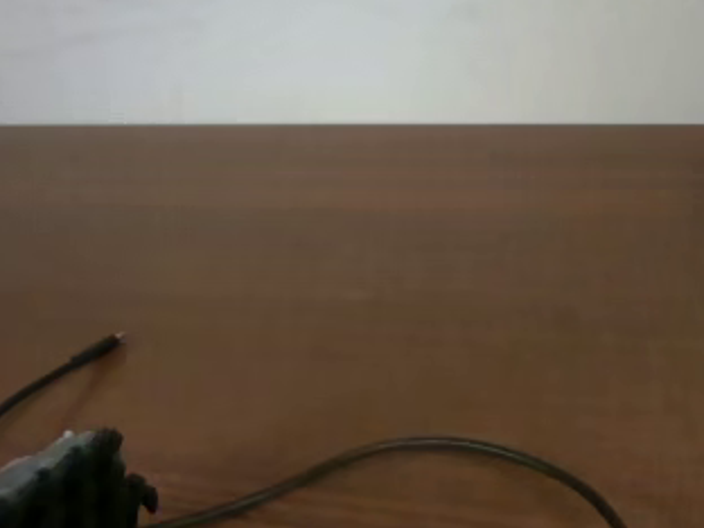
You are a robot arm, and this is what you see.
(1) I'd like the distance from the camera to pixel x=152, y=470. Use meters.
Solution: Approx. 0.347 metres.
(2) Depth reading at pixel x=398, y=522 in meters?
Solution: Approx. 0.301 metres.
(3) How far does pixel x=242, y=468 lie from the point of view of this shot in meters?
Solution: Approx. 0.340 metres.
